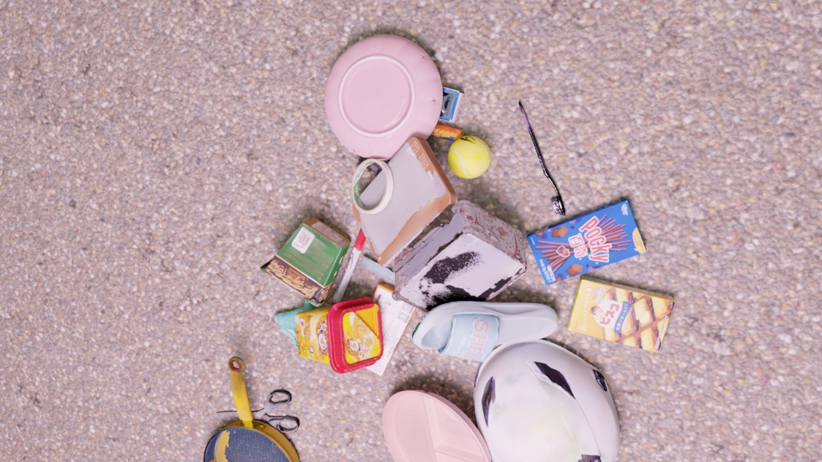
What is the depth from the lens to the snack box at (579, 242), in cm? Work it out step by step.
Edge pixels: (535, 259), (637, 224)
Real size across the view ≈ 16.6 cm
Apparent size = sqrt((637 - 535)^2 + (259 - 224)^2) = 108 px
Focal length ≈ 670 px
Distance from the camera = focal length * real size / apparent size = 670 * 16.6 / 108 = 103.0 cm
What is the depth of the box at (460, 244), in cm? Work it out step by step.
Edge pixels: (358, 165), (495, 296)
Real size across the view ≈ 29.0 cm
Apparent size = sqrt((495 - 358)^2 + (296 - 165)^2) = 190 px
Distance from the camera = focal length * real size / apparent size = 670 * 29.0 / 190 = 102.3 cm
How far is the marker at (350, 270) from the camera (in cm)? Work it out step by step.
Edge pixels: (363, 232), (335, 302)
Real size across the view ≈ 13.1 cm
Apparent size = sqrt((363 - 335)^2 + (302 - 232)^2) = 75 px
Distance from the camera = focal length * real size / apparent size = 670 * 13.1 / 75 = 117.0 cm
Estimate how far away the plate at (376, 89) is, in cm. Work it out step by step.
Edge pixels: (383, 34), (383, 160)
Real size across the view ≈ 19.4 cm
Apparent size = 160 - 34 = 126 px
Distance from the camera = focal length * real size / apparent size = 670 * 19.4 / 126 = 103.2 cm
